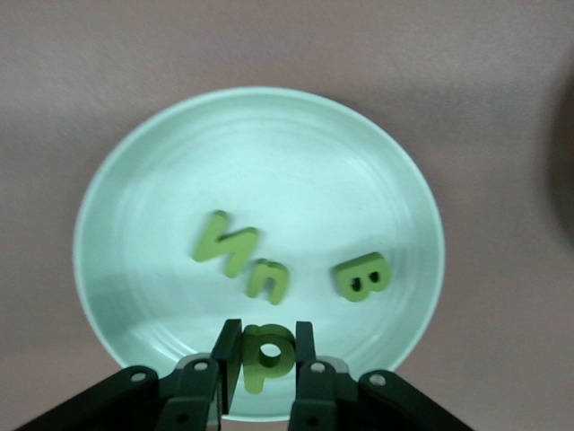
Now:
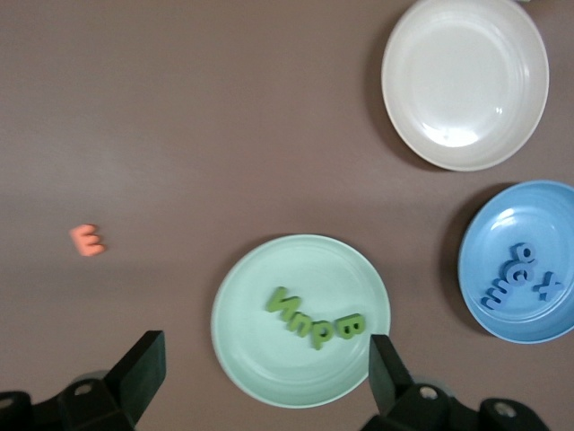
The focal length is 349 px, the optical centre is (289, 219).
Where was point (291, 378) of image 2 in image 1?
hidden
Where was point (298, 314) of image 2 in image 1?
[260, 264]
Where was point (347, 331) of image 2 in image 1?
[357, 288]
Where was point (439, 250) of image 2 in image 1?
[556, 116]
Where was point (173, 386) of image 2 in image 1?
[61, 385]
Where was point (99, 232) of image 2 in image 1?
out of view
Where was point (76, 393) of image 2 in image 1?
on the gripper
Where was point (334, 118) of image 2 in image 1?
out of view
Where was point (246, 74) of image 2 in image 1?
out of view
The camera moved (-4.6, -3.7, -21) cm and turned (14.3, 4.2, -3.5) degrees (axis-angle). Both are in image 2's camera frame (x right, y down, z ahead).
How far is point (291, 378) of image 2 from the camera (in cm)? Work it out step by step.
Same point in image 1: hidden, so can't triangulate
Depth ≈ 40.3 cm
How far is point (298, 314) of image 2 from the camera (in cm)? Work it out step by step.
Same point in image 1: (260, 264)
Lens distortion: small
Corrected for the turn = (260, 264) rotated by (-14.3, -4.2, 3.5) degrees = (225, 356)
Disparity in x = 225 - 298 = -73 px
Pixels from centre = 225 - 289 = -64 px
Depth = (focal length * move right - pixels from centre * move ahead) / disparity = (349 * (-4.6) - (-64) * (-21)) / (-73) = (-1605.4 - 1344) / (-73) = -2949.4 / (-73) = 40.4 cm
